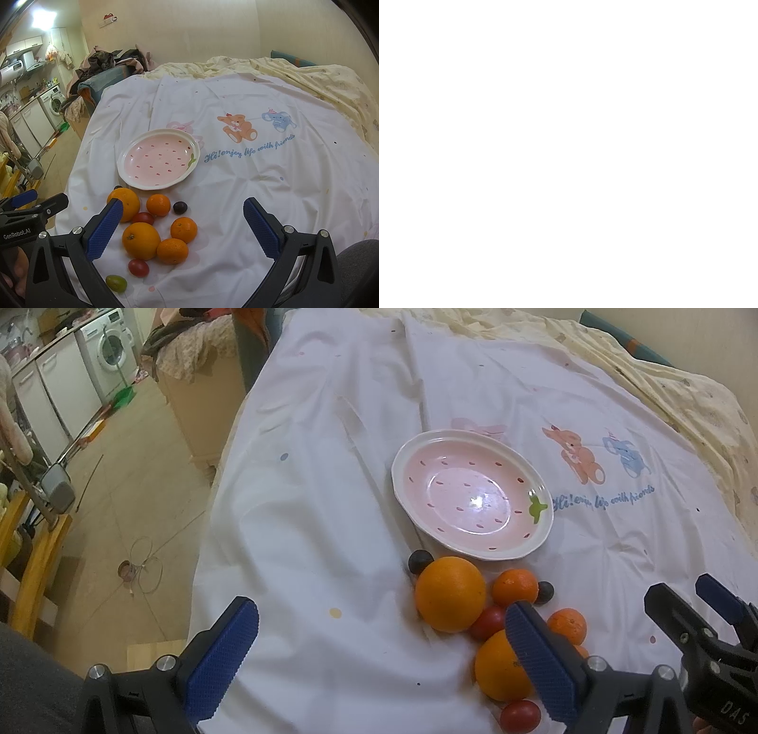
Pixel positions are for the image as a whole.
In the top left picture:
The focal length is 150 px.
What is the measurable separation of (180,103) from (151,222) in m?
0.456

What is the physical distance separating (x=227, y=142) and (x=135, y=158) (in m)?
0.237

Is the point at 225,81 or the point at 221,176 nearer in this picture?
the point at 221,176

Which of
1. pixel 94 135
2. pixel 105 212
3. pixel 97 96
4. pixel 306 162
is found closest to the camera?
pixel 105 212

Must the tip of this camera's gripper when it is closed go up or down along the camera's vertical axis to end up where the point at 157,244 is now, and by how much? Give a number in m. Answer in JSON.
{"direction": "down", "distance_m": 0.092}

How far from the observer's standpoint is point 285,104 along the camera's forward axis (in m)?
0.460

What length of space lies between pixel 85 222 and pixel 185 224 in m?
0.200

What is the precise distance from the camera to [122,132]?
0.437 meters

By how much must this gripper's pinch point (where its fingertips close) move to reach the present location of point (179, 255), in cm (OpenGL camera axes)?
(-0.8, -9.7, -3.7)

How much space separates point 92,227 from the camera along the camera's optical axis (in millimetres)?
68

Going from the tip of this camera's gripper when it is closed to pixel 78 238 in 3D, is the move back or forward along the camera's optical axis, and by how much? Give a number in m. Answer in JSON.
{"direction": "back", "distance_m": 0.074}

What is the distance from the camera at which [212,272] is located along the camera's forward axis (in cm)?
15.1

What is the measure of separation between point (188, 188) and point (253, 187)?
5.09 inches

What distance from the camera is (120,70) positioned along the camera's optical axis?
0.733 metres

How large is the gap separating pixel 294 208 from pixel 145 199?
0.293 m

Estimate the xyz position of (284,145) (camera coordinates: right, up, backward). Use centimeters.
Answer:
(26.0, 3.1, -31.3)

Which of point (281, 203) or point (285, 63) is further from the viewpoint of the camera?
point (285, 63)

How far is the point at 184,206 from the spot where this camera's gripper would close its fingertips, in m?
0.131

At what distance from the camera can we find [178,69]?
2.890 ft

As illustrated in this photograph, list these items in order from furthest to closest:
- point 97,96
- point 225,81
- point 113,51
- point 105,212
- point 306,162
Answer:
point 113,51, point 225,81, point 97,96, point 306,162, point 105,212

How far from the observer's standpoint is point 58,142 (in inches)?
63.73

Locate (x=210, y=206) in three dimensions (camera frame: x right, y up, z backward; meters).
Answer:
(0.047, -0.085, -0.243)

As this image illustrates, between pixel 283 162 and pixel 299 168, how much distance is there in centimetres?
4.3

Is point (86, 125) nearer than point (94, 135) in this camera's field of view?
No

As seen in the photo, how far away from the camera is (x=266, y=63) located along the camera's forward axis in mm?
886

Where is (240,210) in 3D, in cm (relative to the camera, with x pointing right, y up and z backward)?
(9.8, -9.1, -22.7)

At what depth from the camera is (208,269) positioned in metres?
0.152
